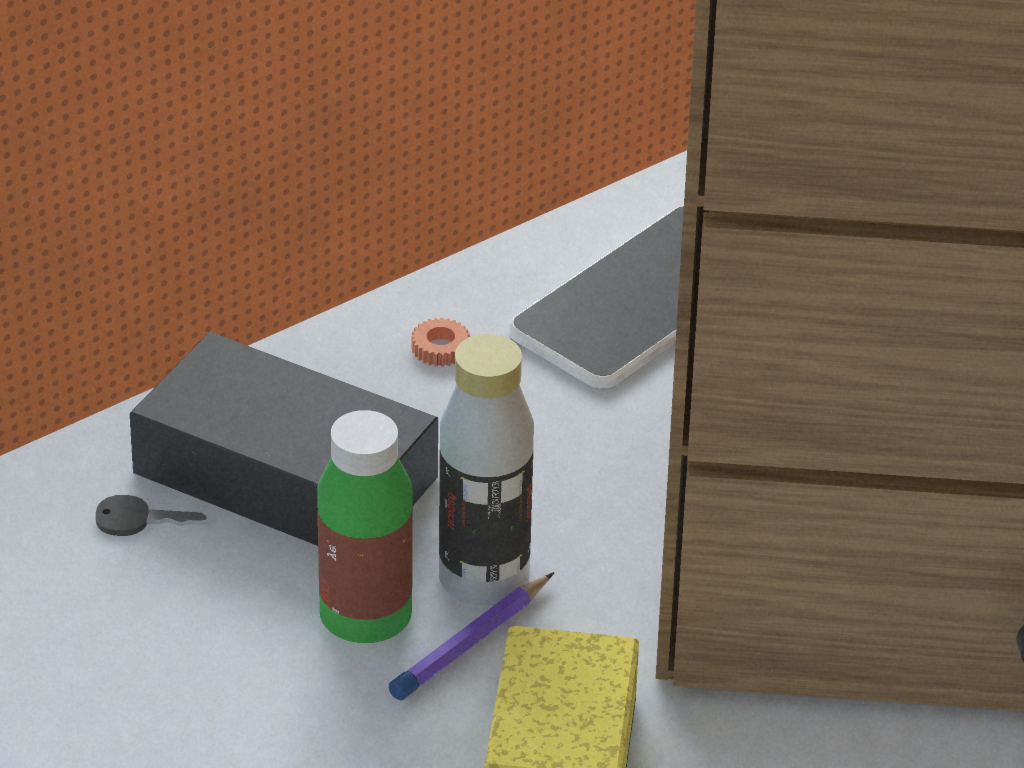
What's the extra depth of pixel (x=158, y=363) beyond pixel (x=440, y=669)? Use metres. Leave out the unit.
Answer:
0.69
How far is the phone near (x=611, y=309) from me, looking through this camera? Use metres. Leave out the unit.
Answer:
1.94
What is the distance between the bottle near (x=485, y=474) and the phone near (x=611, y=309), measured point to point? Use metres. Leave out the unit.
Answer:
0.23
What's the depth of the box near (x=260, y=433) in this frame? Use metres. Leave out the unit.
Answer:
1.82
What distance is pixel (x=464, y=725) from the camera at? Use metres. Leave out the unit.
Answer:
1.73
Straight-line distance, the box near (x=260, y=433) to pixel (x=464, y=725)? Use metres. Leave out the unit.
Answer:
0.19
